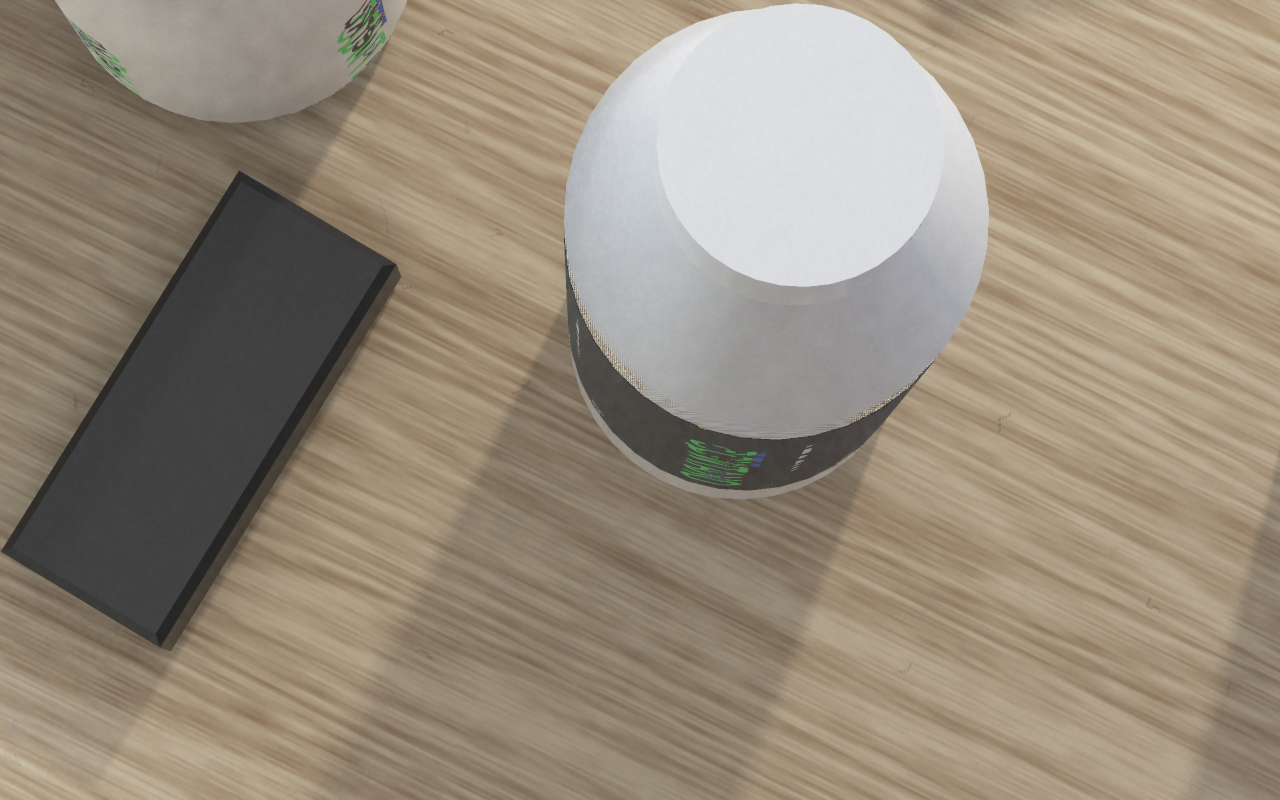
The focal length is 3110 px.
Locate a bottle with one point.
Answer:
(766, 246)

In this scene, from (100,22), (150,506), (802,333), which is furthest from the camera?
(150,506)

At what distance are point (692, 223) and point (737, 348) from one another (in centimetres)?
2.9

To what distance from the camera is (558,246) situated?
459mm

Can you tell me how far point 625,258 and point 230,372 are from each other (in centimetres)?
10.8

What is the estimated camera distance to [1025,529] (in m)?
0.46

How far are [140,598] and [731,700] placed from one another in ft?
0.28

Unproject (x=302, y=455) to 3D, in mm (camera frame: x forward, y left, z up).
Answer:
(455, 49, -8)

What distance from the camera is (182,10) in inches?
15.34

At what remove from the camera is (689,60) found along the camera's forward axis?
1.065 feet

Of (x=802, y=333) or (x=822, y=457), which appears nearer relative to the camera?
(x=802, y=333)

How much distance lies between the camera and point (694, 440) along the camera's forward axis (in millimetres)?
390

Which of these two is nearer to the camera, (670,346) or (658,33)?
(670,346)

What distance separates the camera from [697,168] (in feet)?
1.06

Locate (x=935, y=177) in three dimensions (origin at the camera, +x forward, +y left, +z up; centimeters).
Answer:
(32.3, -3.1, 2.3)

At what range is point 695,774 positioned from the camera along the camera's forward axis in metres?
0.45

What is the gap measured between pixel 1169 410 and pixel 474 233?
10.6cm

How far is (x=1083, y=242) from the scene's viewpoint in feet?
1.51
